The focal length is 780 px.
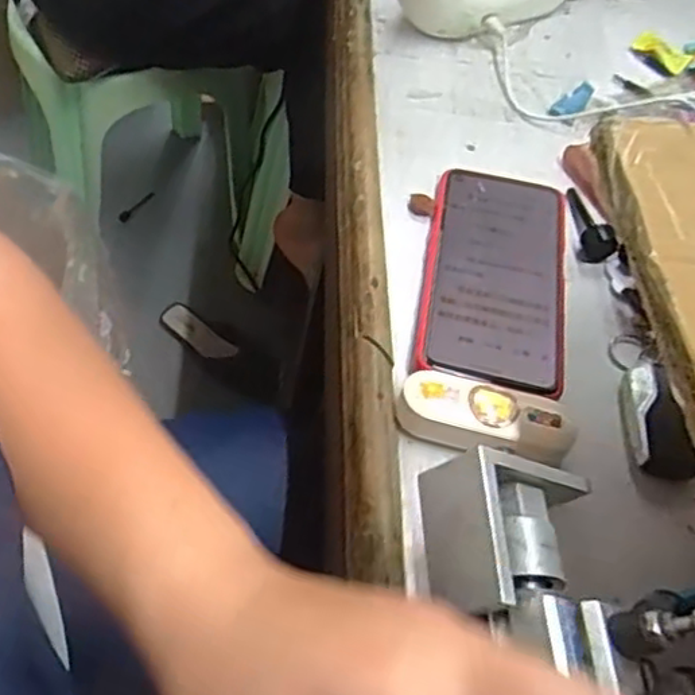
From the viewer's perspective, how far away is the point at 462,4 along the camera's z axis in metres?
0.584

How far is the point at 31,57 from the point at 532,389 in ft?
2.764

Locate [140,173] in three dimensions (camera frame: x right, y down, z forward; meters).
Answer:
(-0.419, -0.354, 1.501)

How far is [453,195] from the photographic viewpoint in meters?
0.514

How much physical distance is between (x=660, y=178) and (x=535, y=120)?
0.229 m

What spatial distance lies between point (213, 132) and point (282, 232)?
561 mm

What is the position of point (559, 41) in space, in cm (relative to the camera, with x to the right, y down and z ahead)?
(15.4, -23.5, 62.8)

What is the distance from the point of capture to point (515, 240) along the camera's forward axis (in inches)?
19.51

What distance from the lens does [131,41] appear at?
895mm

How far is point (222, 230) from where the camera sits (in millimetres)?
1392

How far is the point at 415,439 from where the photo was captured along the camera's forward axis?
421mm

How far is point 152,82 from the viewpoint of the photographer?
95.6cm

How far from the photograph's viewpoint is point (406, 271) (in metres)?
0.475

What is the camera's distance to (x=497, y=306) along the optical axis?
462 millimetres

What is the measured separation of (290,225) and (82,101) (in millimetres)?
329

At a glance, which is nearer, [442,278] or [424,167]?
[442,278]

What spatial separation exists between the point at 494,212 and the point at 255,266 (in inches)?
31.65

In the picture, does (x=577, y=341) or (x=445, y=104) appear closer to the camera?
(x=577, y=341)

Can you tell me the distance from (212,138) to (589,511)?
1296 mm

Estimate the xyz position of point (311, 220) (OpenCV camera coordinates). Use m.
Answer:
(-0.054, -0.173, 1.050)
